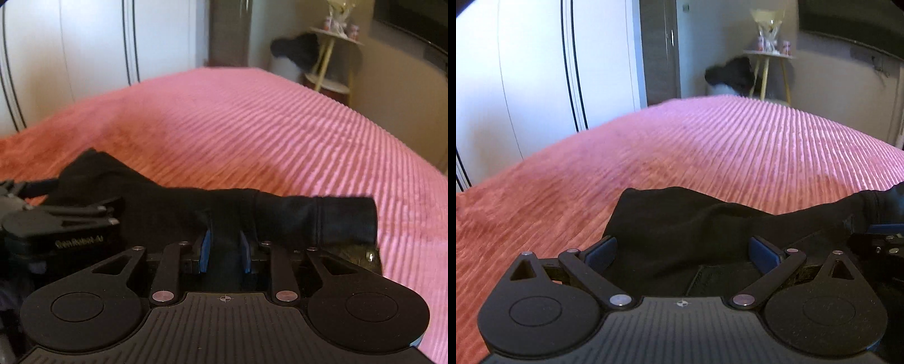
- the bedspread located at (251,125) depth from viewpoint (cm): 34
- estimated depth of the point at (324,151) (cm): 30
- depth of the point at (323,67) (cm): 122
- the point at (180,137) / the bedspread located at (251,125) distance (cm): 12
